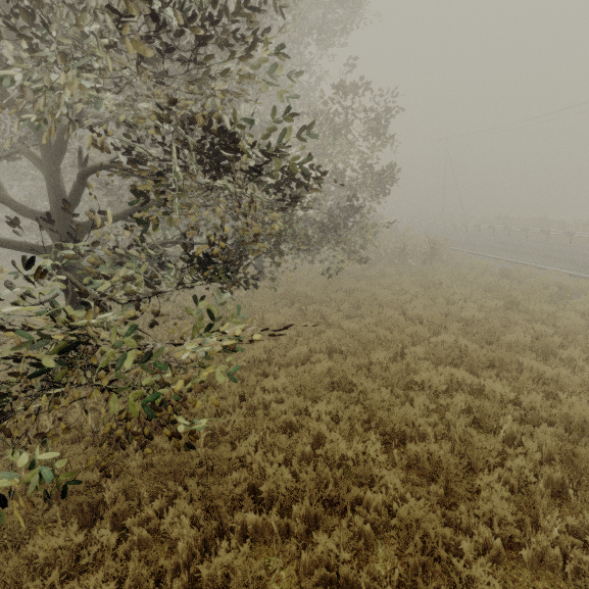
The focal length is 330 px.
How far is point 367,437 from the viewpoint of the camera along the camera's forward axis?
18.8 feet

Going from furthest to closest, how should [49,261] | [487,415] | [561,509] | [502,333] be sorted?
[502,333] → [487,415] → [49,261] → [561,509]

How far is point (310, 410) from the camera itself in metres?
6.24

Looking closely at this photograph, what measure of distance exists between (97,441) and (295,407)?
139 inches

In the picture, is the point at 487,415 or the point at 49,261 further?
the point at 487,415

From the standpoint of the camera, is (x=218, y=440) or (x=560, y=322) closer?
(x=218, y=440)

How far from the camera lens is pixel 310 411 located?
625 centimetres

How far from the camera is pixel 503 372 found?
284 inches

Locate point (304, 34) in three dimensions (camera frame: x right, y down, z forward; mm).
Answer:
(429, -10706, 13025)

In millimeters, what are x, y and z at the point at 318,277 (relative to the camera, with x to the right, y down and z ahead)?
(1329, -949, 17395)

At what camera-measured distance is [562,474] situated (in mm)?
4608

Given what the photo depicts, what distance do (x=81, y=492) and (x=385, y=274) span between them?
15355mm

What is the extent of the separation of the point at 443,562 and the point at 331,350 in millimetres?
5974

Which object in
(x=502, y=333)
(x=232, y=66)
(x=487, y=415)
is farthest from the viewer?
(x=232, y=66)

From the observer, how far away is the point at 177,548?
397 centimetres

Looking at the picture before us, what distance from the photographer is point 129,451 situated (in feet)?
19.1

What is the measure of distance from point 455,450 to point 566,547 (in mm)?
1505

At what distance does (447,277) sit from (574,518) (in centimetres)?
1281

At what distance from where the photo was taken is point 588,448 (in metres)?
5.08

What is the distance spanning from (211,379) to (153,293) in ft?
11.0

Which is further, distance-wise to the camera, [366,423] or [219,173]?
[366,423]

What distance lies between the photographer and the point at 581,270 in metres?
15.0

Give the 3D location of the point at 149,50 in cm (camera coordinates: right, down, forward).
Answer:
(-113, -191, 253)
